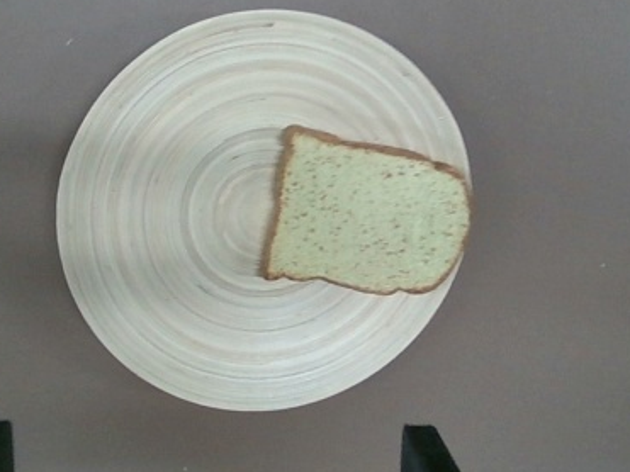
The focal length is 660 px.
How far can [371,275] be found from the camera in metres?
0.499

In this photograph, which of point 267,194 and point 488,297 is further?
point 488,297

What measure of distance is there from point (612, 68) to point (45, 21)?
434 millimetres

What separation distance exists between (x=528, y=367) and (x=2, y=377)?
44.4 cm

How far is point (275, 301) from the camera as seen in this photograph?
0.517 meters

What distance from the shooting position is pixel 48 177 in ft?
1.496

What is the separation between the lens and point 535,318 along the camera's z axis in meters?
0.596

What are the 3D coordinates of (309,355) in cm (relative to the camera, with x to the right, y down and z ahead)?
(-0.5, 9.3, 52.5)

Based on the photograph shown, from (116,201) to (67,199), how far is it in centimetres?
3.5

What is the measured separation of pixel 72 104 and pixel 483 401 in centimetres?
43.1

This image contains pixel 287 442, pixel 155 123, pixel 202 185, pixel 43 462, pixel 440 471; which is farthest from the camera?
pixel 287 442

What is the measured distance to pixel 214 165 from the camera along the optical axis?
1.548 ft

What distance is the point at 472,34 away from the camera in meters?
0.500

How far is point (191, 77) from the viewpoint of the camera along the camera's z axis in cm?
43.0

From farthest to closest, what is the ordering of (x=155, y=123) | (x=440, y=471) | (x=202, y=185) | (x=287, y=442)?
(x=287, y=442)
(x=202, y=185)
(x=155, y=123)
(x=440, y=471)

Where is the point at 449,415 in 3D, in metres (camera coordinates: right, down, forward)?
(0.117, 0.157, 0.607)

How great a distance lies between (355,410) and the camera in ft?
1.913

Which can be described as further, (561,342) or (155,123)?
(561,342)

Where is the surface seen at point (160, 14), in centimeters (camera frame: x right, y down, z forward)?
(-10.7, -15.4, 43.9)

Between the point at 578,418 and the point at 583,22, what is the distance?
357mm

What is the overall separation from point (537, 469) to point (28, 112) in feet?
1.804

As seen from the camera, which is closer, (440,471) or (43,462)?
(440,471)

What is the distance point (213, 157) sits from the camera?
0.468 m
